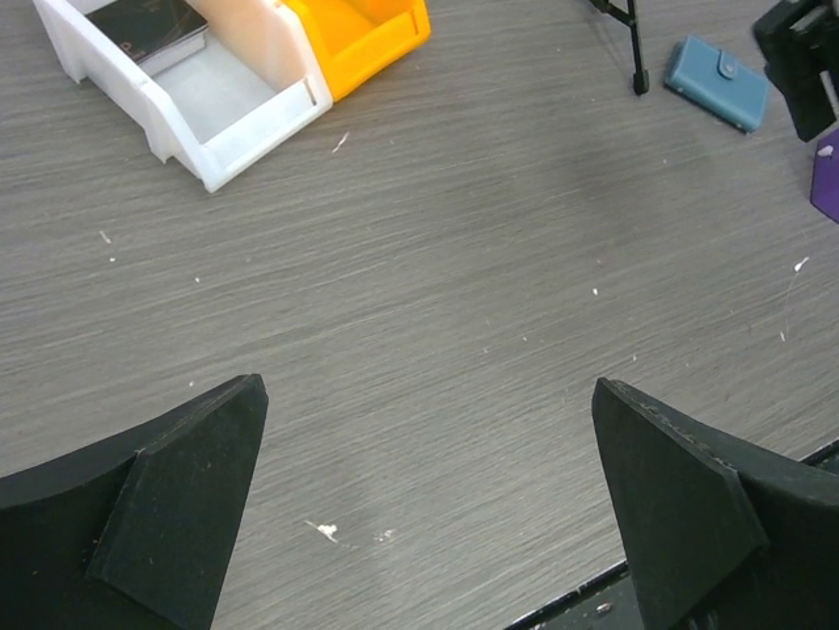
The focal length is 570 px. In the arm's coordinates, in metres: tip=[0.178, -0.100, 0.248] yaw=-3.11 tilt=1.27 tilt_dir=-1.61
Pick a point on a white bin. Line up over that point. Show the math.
White bin: at (231, 101)
Where the gripper would land: (338, 483)
Offset right in the image ~ -0.104 m
Offset up in the image ~ 0.283 m
Image right, in the arm's axes = (cos(yaw), sin(yaw)) = (cos(-3.11), sin(-3.11)) = (-1.000, -0.032)
Image up, in the arm's axes = (-sin(yaw), cos(yaw)) = (0.032, -1.000)
Move = offset right * image right + offset up * image up = -0.104 * (-1.000, -0.032) + 0.283 * (0.032, -1.000) = (0.113, -0.280) m
Goal = tip + move = (0.178, -0.100) + (0.113, -0.280) = (0.291, -0.380) m
Distance to move = sqrt(0.113**2 + (-0.280)**2) = 0.302 m
Lined up before moving (within 0.02 m)? 0.302 >= 0.02, so no
